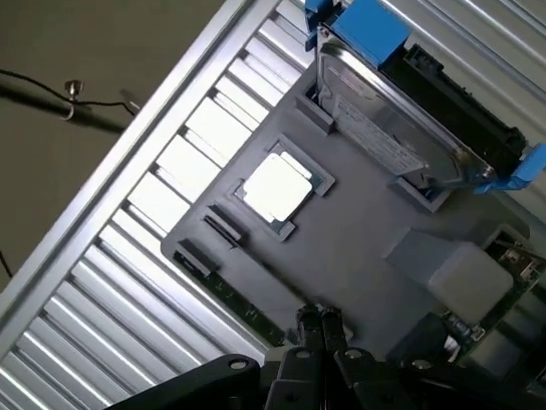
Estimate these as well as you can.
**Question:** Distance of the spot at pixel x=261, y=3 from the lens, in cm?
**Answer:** About 32.5 centimeters from the camera.

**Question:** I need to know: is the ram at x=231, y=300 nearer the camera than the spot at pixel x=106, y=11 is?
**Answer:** yes

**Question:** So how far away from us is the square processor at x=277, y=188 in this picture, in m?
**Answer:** That's 0.300 meters.

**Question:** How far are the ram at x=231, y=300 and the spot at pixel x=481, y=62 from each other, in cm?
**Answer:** About 27.0 centimeters apart.

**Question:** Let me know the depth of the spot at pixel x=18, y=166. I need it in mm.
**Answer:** Somewhere near 1212 millimeters.

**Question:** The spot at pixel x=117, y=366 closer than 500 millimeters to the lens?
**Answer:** yes

